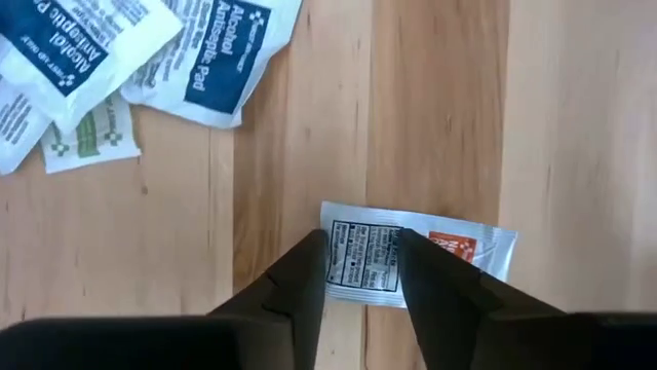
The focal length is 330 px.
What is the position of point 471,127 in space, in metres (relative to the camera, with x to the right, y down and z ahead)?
(0.045, -0.019, 0.109)

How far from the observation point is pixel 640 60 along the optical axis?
110 mm

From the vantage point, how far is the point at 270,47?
0.330 ft

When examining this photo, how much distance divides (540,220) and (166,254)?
0.409 ft

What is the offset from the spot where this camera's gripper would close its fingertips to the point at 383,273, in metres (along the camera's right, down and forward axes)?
(0.006, 0.010, 0.001)

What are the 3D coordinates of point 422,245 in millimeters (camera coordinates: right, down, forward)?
(24, 16, 91)

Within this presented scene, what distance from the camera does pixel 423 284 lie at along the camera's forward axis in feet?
0.27

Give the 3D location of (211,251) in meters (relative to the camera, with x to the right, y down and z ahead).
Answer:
(-0.039, 0.021, 0.107)

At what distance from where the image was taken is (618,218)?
0.11 meters

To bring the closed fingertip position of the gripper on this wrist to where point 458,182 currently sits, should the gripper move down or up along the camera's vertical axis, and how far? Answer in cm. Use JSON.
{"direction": "up", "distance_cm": 2.0}

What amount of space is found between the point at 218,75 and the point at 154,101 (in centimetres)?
2.0

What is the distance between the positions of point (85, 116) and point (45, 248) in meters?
0.04

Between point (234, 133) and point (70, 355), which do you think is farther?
point (234, 133)

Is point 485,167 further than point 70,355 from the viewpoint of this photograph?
Yes

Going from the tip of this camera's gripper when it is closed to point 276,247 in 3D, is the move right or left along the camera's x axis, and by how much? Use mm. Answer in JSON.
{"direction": "left", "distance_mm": 29}

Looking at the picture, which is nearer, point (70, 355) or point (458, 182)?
point (70, 355)

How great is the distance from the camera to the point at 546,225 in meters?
0.11

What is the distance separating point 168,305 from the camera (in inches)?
4.28

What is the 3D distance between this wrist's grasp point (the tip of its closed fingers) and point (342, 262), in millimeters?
10

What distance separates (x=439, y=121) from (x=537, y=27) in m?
0.04

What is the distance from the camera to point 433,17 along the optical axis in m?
0.11

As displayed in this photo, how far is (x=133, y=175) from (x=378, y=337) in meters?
0.10

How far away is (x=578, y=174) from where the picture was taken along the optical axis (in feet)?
0.37

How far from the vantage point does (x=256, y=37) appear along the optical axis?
0.10 m

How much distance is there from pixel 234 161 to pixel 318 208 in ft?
0.10
